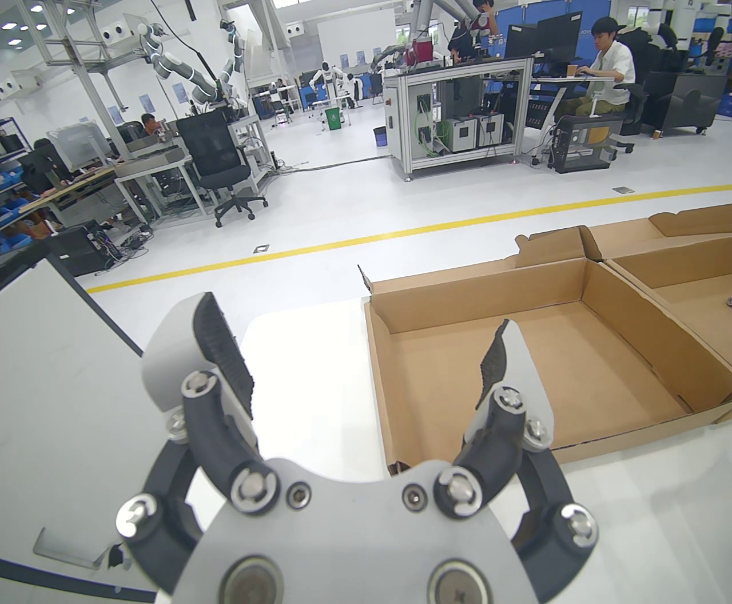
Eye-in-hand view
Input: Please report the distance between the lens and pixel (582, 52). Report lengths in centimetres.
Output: Pixel (582, 52) has a depth from the camera of 238.4 cm.
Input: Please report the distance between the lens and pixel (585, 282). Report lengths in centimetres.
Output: Pixel (585, 282) has a depth from the camera of 37.4 cm.
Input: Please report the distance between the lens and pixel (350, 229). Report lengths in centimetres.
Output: Pixel (350, 229) has a depth from the camera of 229.2 cm.
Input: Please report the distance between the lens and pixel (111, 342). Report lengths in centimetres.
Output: Pixel (111, 342) has a depth from the camera of 48.7 cm.
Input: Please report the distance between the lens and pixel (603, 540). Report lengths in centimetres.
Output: Pixel (603, 540) has a depth from the camera of 19.4 cm.
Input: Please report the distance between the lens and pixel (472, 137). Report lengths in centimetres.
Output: Pixel (472, 137) has a depth from the camera of 274.3 cm.
